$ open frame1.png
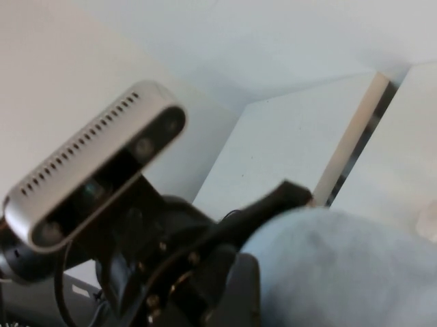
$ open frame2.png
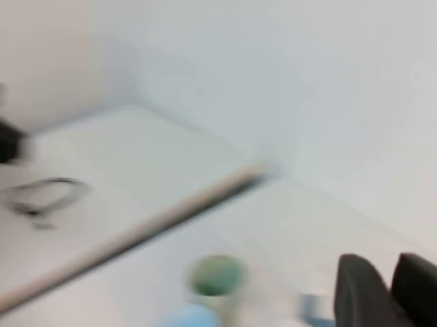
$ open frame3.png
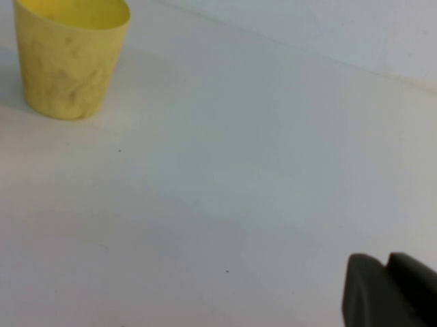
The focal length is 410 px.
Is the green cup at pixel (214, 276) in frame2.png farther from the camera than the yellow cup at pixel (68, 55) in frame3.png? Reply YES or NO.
YES
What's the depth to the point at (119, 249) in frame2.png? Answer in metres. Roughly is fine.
0.8
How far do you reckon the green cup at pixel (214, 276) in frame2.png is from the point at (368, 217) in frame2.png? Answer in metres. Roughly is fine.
0.3
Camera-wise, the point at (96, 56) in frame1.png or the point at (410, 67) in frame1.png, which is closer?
point at (410, 67) in frame1.png
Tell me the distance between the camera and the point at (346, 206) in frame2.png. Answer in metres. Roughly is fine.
0.8
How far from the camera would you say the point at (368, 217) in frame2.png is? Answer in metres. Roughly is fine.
0.7
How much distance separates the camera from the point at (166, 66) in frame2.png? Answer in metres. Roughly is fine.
1.1
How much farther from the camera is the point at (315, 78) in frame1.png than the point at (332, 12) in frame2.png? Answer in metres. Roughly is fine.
0.3
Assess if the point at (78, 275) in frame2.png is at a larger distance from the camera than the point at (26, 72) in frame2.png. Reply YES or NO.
NO
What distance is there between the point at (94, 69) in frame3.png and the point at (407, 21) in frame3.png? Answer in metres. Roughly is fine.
0.4
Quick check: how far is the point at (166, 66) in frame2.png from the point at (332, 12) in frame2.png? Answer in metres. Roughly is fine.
0.5
